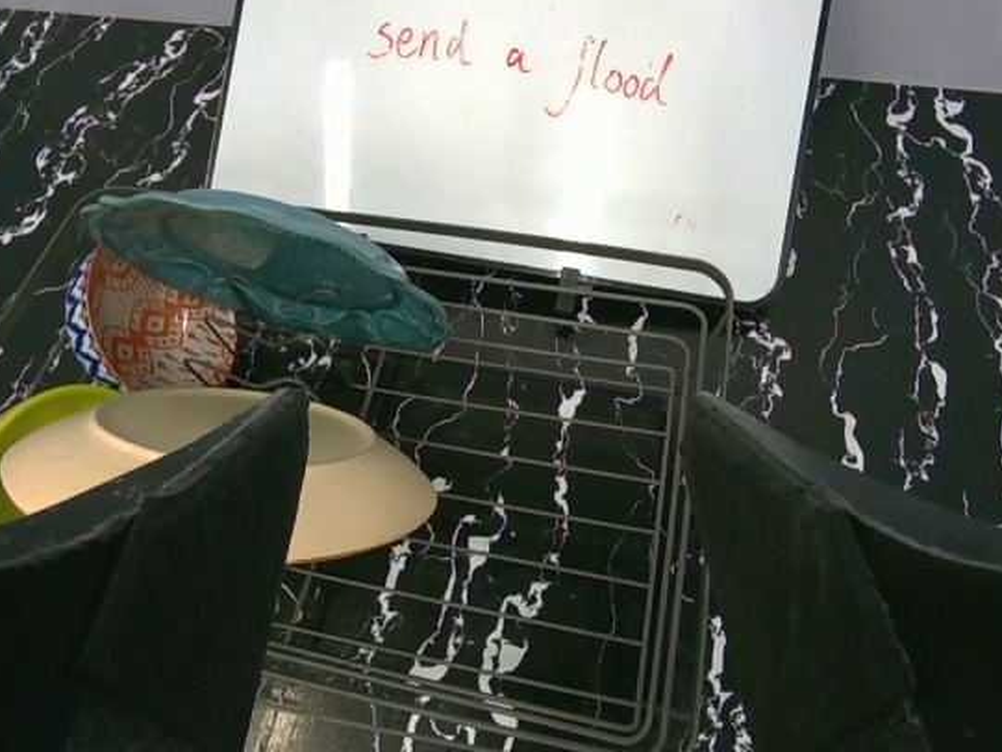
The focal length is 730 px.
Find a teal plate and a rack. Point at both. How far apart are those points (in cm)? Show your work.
Teal plate: pixel (269, 260), depth ≈ 43.5 cm
Rack: pixel (536, 621), depth ≈ 41.1 cm
Offset in the image plane ≈ 26.1 cm
Depth offset = 43.5 - 41.1 = 2.4 cm
Distance = √(offset in the image plane² + depth offset²) = √(26.1² + 2.4²) = 26.2 cm
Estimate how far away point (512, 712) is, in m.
0.380
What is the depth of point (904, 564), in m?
0.067
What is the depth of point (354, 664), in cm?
40.9
